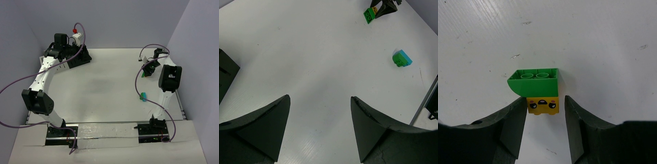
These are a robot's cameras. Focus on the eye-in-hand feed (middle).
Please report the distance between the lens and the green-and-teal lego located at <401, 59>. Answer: 52.2 cm
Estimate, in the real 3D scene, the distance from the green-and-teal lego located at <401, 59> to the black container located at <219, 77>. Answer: 55.6 cm
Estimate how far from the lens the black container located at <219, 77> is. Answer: 29.6 cm
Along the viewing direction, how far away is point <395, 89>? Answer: 52.8 cm
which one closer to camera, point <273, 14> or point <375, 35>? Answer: point <273, 14>
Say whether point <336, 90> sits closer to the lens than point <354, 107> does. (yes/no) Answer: no
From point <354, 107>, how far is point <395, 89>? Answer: 45.1 cm
